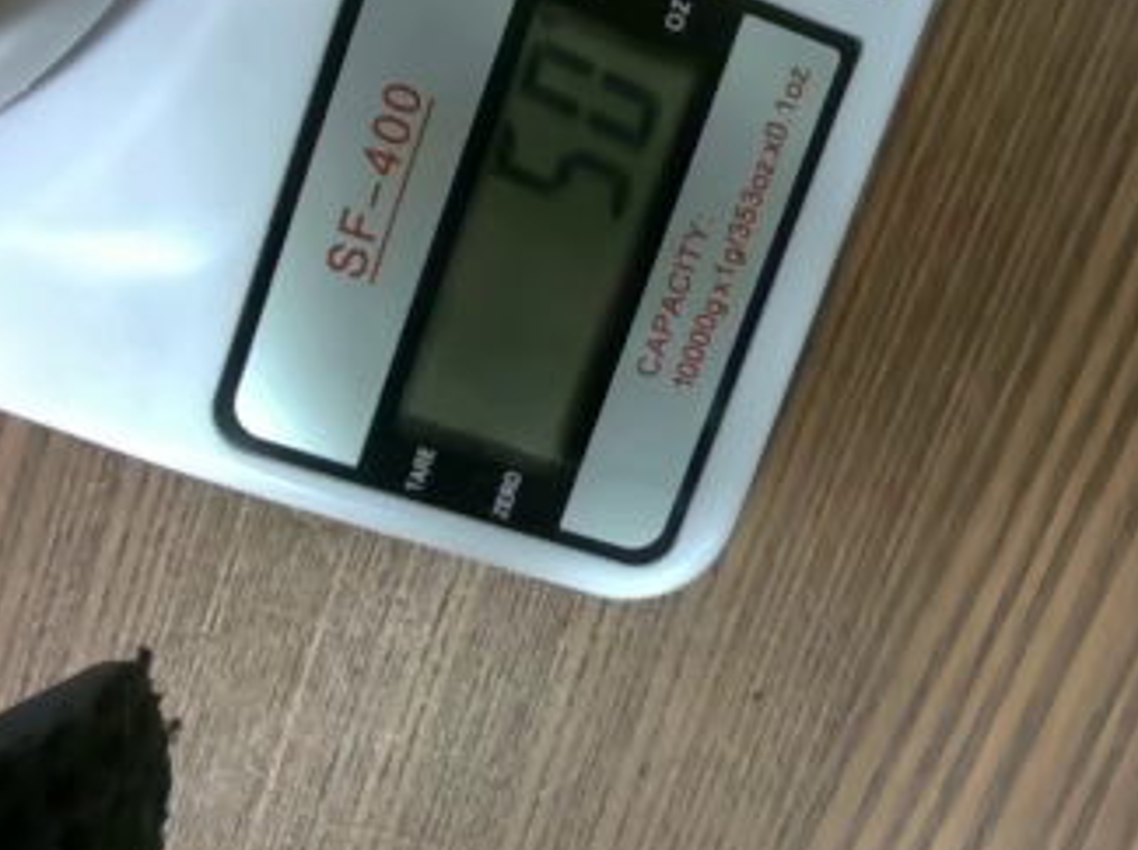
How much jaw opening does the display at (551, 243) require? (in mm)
21 mm
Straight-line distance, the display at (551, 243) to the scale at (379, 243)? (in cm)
1.9 cm
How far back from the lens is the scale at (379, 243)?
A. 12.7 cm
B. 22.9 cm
A. 12.7 cm
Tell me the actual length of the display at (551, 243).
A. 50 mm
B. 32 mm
A. 50 mm
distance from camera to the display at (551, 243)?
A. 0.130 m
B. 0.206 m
A. 0.130 m
